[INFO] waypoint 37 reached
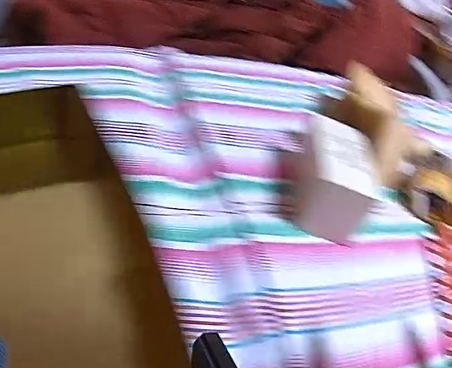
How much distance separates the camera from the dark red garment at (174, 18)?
84.8 cm, roughly.
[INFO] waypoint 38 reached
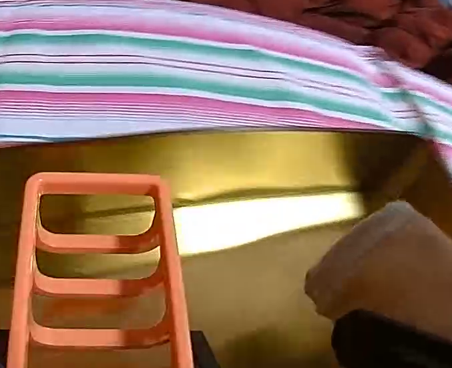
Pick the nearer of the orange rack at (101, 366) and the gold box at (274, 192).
The orange rack, it seems.
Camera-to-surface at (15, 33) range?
About 25.2 cm.
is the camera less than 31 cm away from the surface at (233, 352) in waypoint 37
Yes
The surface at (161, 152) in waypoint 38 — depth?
16.3 cm.
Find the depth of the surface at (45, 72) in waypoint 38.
The surface at (45, 72) in waypoint 38 sits about 23.4 cm away.
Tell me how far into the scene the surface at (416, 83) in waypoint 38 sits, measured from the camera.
It's roughly 39.2 cm from the lens.
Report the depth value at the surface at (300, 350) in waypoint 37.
Approximately 24.1 cm.
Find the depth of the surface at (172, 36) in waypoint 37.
Somewhere near 83.8 cm.
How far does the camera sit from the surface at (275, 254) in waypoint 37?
That's 29.3 cm.
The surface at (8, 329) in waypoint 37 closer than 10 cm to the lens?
No
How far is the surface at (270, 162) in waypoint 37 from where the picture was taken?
It's about 37.4 cm away.
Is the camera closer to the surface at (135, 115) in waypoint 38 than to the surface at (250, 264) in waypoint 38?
No
